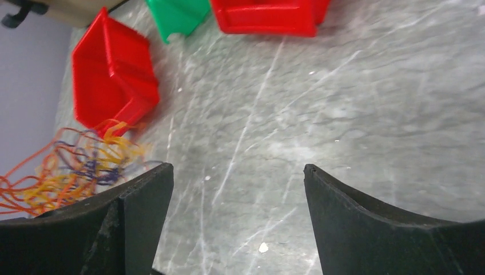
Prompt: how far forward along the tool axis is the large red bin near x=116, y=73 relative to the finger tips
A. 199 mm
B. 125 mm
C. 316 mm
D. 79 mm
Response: A. 199 mm

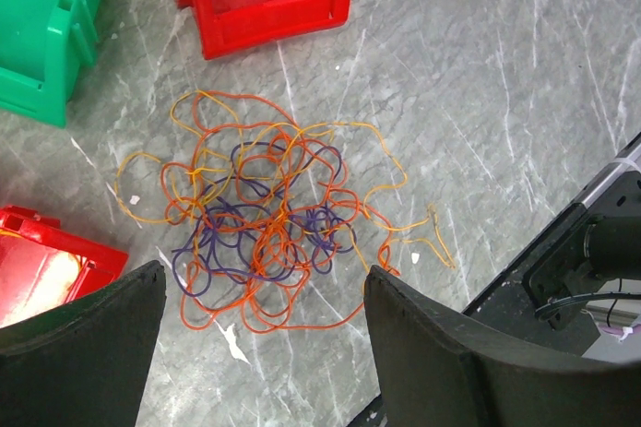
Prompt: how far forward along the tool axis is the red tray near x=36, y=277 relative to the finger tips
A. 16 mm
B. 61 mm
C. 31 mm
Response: B. 61 mm

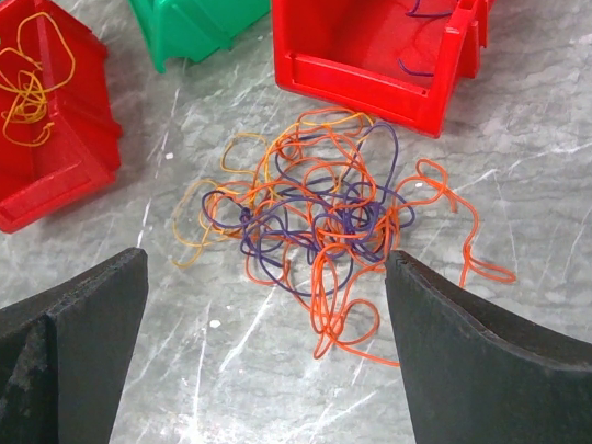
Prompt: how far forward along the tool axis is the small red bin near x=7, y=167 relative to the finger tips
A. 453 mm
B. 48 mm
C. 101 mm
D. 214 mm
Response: D. 214 mm

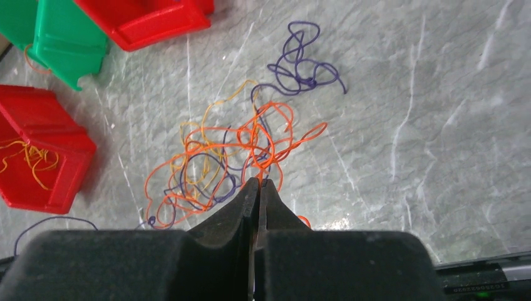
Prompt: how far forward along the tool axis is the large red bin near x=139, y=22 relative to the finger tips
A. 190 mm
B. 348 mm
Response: A. 190 mm

